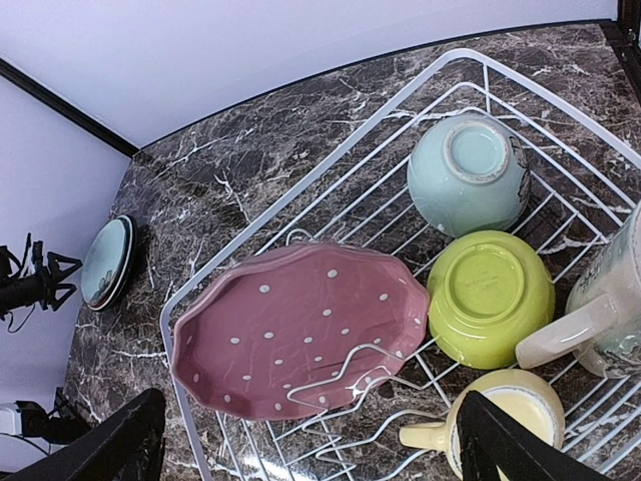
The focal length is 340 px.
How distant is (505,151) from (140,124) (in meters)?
0.871

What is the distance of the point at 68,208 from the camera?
2.522ft

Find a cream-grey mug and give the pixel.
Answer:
(611, 311)

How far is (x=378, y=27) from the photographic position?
1.489 feet

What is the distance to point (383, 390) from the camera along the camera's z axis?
0.978 ft

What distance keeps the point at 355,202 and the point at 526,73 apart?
276mm

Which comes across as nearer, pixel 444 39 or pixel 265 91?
pixel 444 39

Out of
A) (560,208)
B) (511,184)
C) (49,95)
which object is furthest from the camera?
(49,95)

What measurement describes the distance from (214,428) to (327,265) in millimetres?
310

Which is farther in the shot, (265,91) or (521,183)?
(265,91)

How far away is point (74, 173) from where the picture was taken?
2.574 ft

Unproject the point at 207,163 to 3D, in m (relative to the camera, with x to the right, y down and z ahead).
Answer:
(-0.196, -0.147, 0.619)

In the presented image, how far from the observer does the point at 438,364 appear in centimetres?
28.0

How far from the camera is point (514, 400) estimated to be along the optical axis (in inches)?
5.34

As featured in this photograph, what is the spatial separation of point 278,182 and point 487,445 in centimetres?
44.4

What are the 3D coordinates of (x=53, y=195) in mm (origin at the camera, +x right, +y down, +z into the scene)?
(-686, -121, 731)

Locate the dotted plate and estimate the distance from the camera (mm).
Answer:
[300, 326], 238 mm

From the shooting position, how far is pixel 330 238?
15.75 inches

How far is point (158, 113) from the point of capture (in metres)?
0.750
